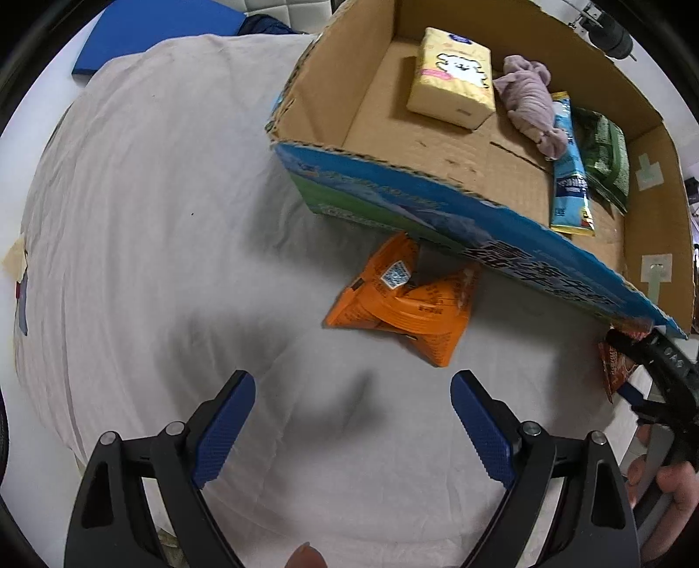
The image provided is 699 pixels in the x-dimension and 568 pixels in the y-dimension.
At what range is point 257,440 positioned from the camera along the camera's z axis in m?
0.19

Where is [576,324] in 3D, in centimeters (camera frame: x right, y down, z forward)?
(20.6, 2.4, 18.2)

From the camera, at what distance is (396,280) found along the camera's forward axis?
0.505 ft

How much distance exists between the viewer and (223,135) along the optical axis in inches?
7.57

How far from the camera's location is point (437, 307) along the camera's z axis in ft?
0.52

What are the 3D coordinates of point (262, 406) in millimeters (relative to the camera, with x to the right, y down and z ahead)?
(-71, 85, 190)

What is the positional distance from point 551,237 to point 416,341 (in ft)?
0.38

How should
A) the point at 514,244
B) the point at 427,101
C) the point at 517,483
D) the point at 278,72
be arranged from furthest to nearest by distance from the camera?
the point at 278,72 > the point at 427,101 > the point at 514,244 > the point at 517,483

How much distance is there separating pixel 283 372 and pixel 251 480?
11.4 cm

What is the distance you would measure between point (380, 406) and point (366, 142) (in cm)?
20.1

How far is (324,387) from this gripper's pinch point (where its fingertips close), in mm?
69

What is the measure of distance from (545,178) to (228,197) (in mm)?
281

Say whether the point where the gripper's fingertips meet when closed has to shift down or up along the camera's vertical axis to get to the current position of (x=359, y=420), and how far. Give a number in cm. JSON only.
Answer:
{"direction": "down", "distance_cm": 5.8}

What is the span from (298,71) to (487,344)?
21.0cm

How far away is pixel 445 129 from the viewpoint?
180 millimetres

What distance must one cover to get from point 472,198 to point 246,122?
0.713 ft

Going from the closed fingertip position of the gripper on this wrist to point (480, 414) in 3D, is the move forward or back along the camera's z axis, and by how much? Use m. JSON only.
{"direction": "back", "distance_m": 0.051}

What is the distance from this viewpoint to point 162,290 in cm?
19.4

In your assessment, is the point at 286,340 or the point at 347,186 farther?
the point at 286,340

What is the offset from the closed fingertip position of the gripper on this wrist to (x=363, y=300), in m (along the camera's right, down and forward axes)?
(0.007, -0.033, 0.029)

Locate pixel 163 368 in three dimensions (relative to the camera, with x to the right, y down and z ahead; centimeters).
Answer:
(-17.2, 6.4, 19.3)

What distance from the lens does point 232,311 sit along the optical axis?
0.19 metres

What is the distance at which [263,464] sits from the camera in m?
0.19

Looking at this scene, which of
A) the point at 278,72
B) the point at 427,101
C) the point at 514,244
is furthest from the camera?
the point at 278,72

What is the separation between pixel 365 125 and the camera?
181mm

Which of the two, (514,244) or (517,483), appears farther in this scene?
(514,244)

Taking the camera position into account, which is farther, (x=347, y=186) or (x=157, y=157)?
(x=157, y=157)
